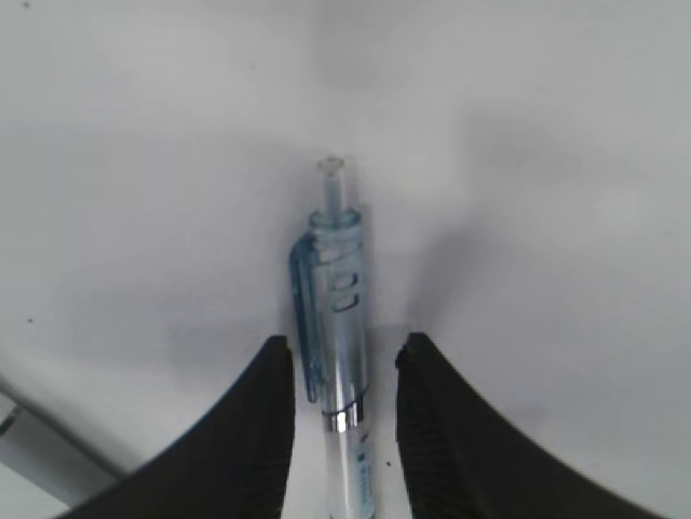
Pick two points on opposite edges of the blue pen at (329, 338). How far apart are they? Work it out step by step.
Physical size ≈ 1.5 cm
Edges: (299, 340), (365, 337)
Apparent size = √((365 - 299)² + (340 - 337)²) = 66 px
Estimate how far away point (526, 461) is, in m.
0.071
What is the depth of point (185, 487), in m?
0.066
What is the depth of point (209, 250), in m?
0.116
